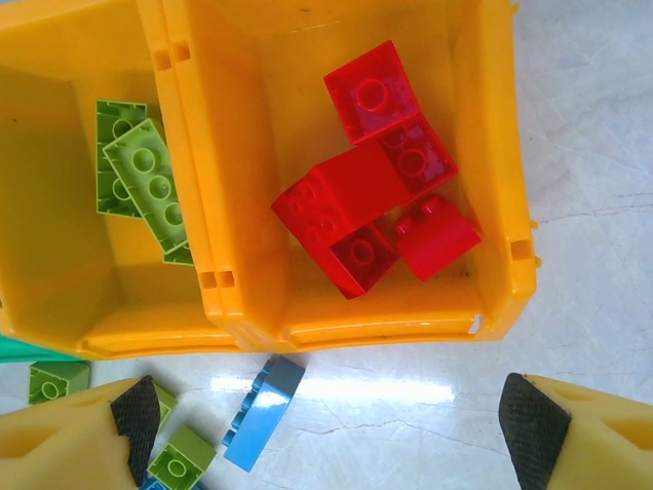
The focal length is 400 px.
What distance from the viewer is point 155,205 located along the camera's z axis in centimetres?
21.2

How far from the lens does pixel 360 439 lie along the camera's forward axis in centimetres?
26.1

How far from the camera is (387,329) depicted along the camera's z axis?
0.652 feet

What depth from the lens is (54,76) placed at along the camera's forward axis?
0.717ft

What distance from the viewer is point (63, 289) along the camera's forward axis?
21.3cm

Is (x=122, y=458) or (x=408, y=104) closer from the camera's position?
(x=122, y=458)

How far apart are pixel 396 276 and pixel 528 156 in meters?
0.092

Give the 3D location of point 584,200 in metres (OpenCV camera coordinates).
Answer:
(0.133, -0.023, 0.207)

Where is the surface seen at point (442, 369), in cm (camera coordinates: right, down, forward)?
(6.9, 7.4, 24.1)

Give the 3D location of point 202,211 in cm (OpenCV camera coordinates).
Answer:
(-5.0, -1.4, 16.1)

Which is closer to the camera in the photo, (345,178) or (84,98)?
(345,178)

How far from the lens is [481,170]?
158 mm

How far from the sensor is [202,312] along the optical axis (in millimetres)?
234

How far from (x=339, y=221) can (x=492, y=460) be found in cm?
18.4

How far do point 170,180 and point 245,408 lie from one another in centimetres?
13.9

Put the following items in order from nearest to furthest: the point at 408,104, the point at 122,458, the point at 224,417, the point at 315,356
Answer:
the point at 122,458, the point at 408,104, the point at 315,356, the point at 224,417

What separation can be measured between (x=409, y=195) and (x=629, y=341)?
15.1 centimetres

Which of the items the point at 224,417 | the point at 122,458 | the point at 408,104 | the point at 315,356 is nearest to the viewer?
the point at 122,458

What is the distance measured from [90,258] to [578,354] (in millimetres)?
284

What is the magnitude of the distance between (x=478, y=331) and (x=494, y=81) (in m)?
0.111

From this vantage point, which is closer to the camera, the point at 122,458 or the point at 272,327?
the point at 122,458

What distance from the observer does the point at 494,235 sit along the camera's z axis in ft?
0.508

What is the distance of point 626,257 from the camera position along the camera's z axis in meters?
0.209
